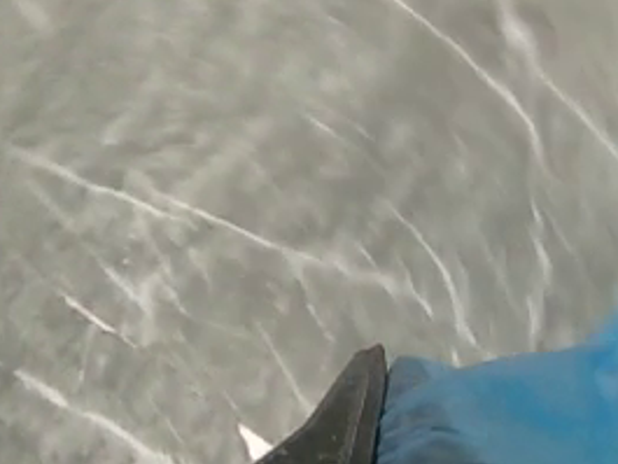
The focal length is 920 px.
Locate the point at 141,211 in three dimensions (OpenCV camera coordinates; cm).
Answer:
(-8.1, -1.0, 46.4)

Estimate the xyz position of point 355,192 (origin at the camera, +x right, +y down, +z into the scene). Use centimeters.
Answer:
(2.3, -1.9, 44.0)

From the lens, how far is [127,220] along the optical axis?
46.4 cm

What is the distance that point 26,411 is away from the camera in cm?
44.3

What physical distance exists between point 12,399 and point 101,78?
169 millimetres

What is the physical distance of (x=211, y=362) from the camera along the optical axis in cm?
42.9

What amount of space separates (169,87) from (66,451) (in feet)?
0.611

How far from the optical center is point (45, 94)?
49.9 centimetres

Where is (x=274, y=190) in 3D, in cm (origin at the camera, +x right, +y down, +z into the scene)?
(-1.6, -2.0, 45.0)

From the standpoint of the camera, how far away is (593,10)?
441 mm

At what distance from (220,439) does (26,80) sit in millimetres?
222

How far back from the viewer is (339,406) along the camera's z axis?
0.117 meters

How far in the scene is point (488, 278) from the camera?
411 mm

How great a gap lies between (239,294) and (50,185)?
119 millimetres

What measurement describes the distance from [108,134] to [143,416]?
14.7 cm

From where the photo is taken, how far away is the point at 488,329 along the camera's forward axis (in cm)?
40.3

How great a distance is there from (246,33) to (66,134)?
0.105 m

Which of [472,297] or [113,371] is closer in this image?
[472,297]

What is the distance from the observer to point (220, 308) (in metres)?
0.437

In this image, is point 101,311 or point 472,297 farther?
point 101,311
